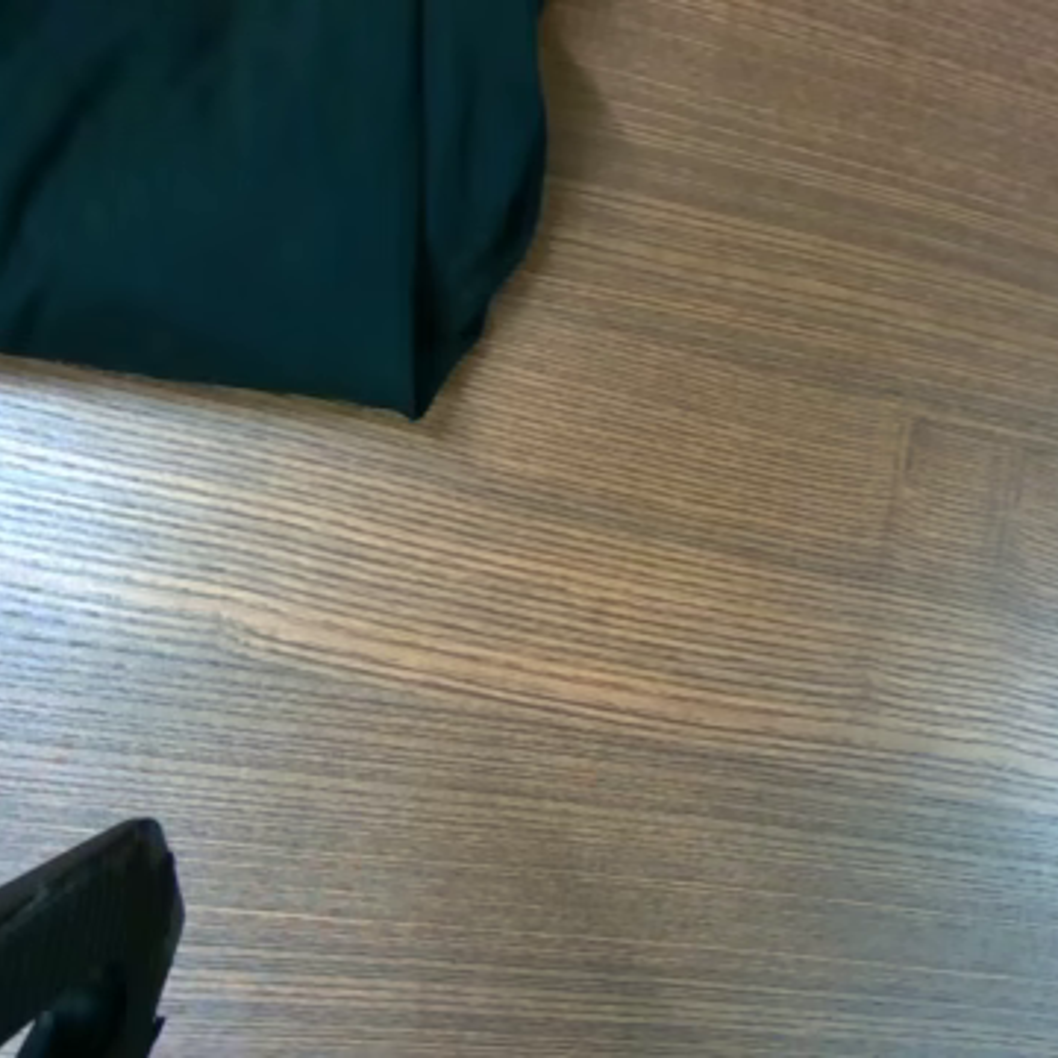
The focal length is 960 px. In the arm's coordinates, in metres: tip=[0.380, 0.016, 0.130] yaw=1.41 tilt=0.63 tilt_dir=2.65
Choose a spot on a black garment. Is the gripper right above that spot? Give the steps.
Black garment: pixel (89, 177)
Spot straight below the gripper: (505, 744)
Offset right in the image ≈ -0.088 m
Offset up in the image ≈ 0.114 m
Image right, in the arm's axes = (cos(yaw), sin(yaw)) = (cos(1.41), sin(1.41)) = (0.160, 0.987)
Image up, in the arm's axes = (-sin(yaw), cos(yaw)) = (-0.987, 0.160)
Move = offset right · image right + offset up · image up = -0.088 · (0.160, 0.987) + 0.114 · (-0.987, 0.160) = (-0.127, -0.069) m
Target = tip + move = (0.380, 0.016) + (-0.127, -0.069) = (0.253, -0.053) m
Length of the move = √((-0.127)² + (-0.069)²) = 0.145 m
Lined up (within 0.02 m)? 0.145 ≥ 0.02, so no
